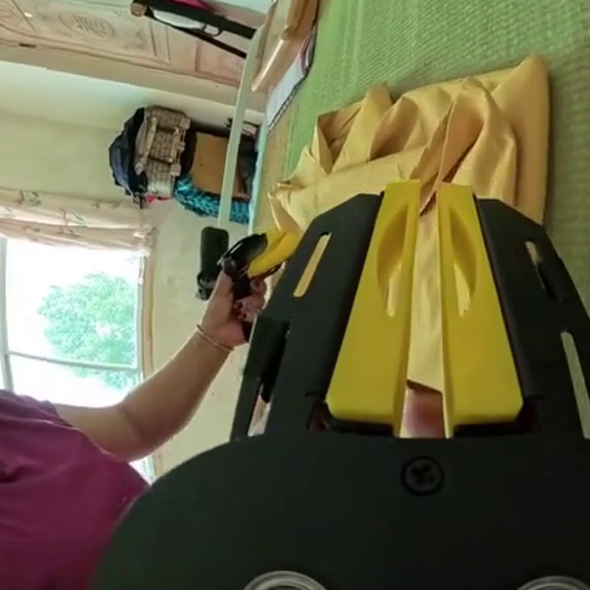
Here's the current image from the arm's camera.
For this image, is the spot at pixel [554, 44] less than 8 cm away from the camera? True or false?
False.
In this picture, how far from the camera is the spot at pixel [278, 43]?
Approx. 79.4 cm.
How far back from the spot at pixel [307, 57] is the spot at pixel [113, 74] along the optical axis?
Approx. 123.6 cm.
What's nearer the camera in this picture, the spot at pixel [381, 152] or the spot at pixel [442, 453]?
The spot at pixel [442, 453].
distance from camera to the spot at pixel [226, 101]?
Approx. 222.5 cm.
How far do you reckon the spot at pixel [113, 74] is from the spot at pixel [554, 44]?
Approx. 256.0 cm.
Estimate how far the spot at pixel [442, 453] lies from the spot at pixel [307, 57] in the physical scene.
Approx. 91.1 cm.
